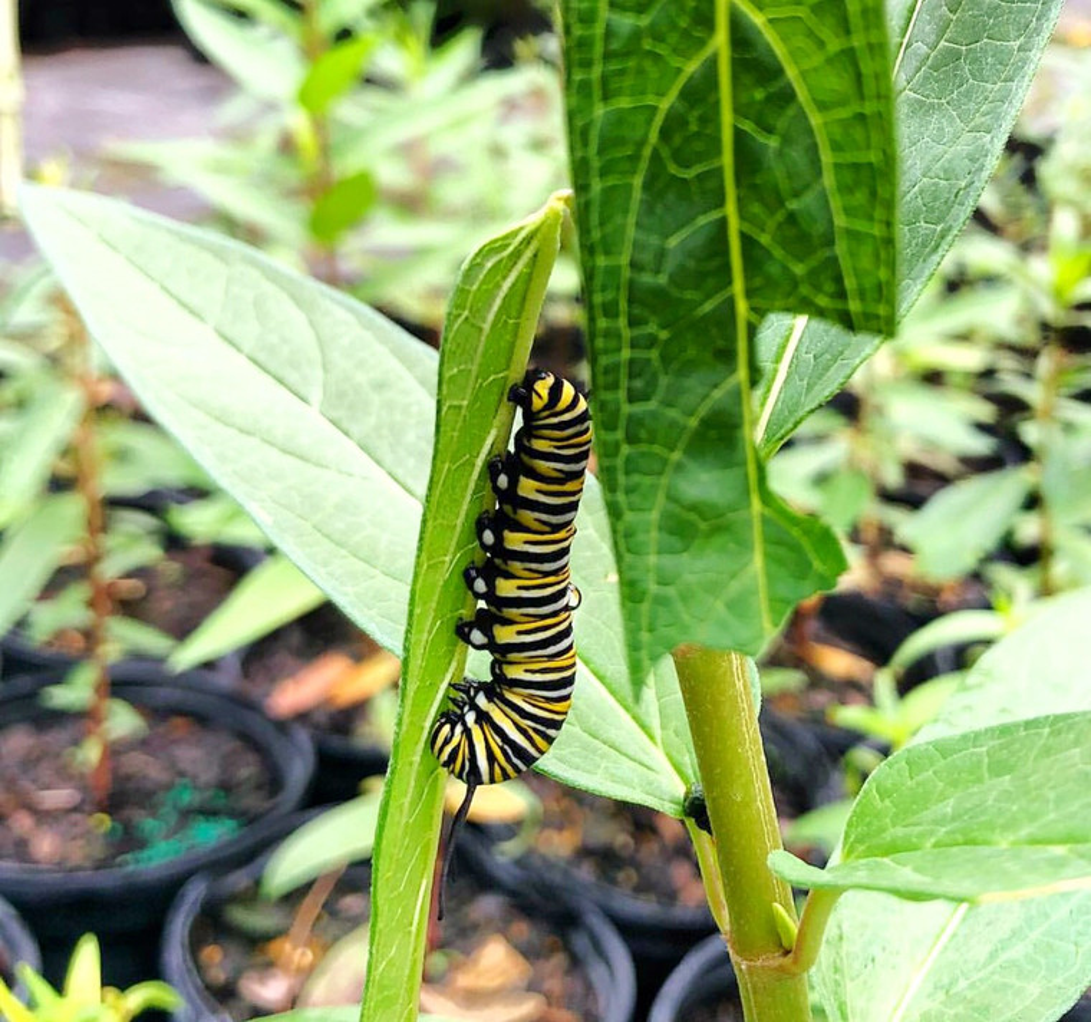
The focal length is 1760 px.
Q: Estimate the actual length of the nursery pot at pixel (471, 861). Answer in inches. Tell me briefly.
A: around 6.3 inches
